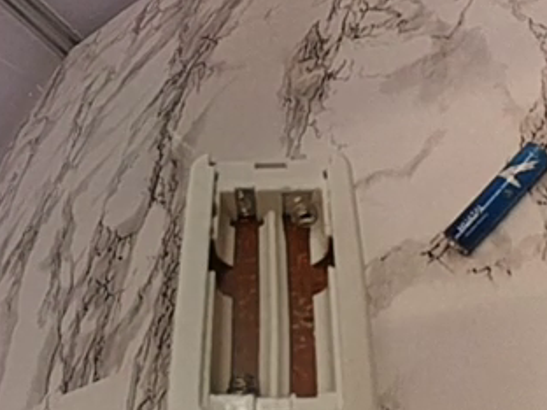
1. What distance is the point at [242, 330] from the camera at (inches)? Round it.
4 inches
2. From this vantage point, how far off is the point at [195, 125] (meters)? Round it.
0.36 meters
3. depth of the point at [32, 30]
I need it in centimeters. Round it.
80 centimeters
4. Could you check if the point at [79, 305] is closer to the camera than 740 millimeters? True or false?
True
